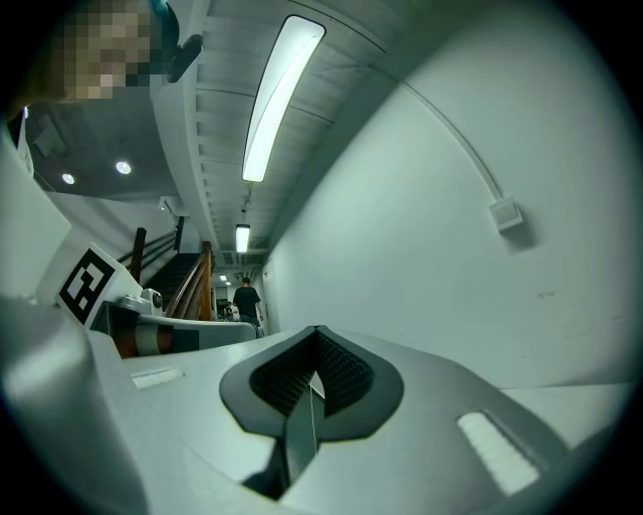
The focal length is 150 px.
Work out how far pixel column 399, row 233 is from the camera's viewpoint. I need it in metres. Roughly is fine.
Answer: about 0.65 metres
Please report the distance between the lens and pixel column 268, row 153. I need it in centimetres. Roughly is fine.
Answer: about 95 centimetres
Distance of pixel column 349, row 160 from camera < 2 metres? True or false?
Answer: true
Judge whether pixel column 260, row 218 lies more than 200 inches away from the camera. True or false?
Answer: false
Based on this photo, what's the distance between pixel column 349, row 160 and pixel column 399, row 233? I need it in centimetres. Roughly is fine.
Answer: about 65 centimetres
